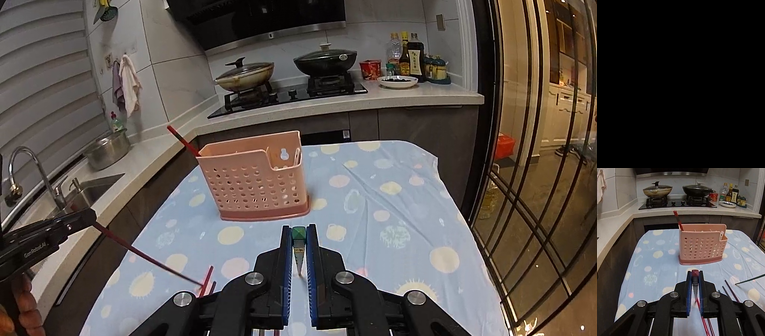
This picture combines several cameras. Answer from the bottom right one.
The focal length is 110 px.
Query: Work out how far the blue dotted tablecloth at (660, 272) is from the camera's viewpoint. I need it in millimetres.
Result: Roughly 371 millimetres
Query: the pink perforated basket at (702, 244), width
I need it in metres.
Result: Roughly 0.182 metres
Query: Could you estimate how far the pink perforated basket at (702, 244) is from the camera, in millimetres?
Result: Roughly 379 millimetres
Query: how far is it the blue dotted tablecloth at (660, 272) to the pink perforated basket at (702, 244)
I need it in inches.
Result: Roughly 7.3 inches
